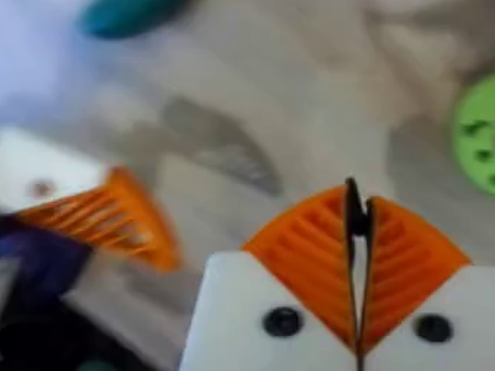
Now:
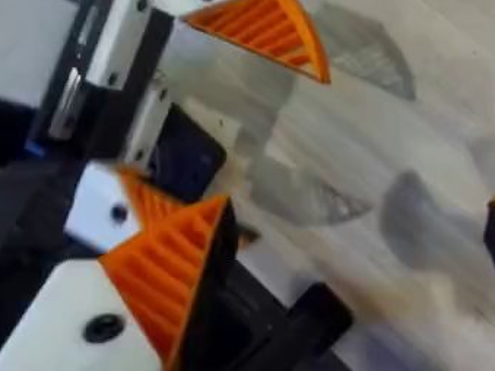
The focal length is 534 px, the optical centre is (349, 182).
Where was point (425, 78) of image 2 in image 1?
[287, 177]
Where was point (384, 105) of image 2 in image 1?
[249, 201]
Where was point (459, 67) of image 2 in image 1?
[318, 169]
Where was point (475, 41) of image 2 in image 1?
[332, 146]
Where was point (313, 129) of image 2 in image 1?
[180, 220]
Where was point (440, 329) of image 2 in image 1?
out of view
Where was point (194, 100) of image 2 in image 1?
hidden
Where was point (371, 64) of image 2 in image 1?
[234, 162]
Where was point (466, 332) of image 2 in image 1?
out of view
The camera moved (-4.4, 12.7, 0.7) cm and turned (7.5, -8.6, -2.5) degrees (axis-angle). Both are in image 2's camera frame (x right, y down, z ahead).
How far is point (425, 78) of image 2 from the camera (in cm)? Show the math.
In image 1: (287, 177)
Lens distortion: small
Corrected for the turn = (287, 177) rotated by (-7.5, 8.6, 2.5) degrees = (366, 246)
Disparity in y = 246 - 78 = 168 px
Pixels from centre = 246 - 182 = 64 px
Depth = (focal length * move down - pixels from centre * move ahead) / disparity = (534 * 12.7 - 64 * 0.7) / 168 = (6781.8 - 44.8) / 168 = 6737 / 168 = 40.1 cm
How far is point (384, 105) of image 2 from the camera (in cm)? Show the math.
In image 1: (249, 201)
Lens distortion: small
Corrected for the turn = (249, 201) rotated by (-7.5, 8.6, 2.5) degrees = (327, 268)
Disparity in y = 268 - 105 = 163 px
Pixels from centre = 268 - 182 = 86 px
Depth = (focal length * move down - pixels from centre * move ahead) / disparity = (534 * 12.7 - 86 * 0.7) / 163 = (6781.8 - 60.2) / 163 = 6721.6 / 163 = 41.2 cm
